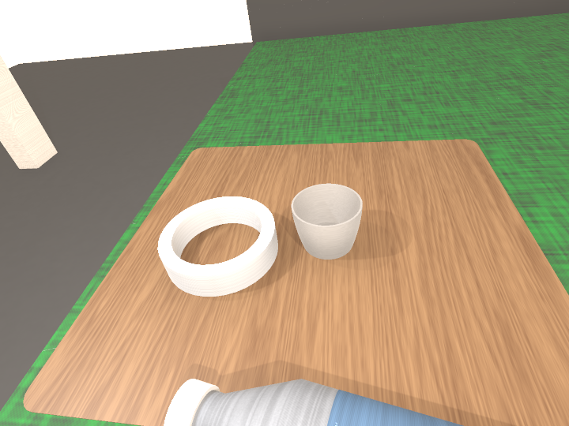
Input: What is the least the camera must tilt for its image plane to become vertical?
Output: 39°
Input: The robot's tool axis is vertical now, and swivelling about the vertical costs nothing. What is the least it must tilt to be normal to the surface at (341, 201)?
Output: 83°
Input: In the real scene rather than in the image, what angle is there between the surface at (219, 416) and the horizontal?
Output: 25°
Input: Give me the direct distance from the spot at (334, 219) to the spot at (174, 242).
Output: 14.1 centimeters
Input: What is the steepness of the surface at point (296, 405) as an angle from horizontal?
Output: 18°
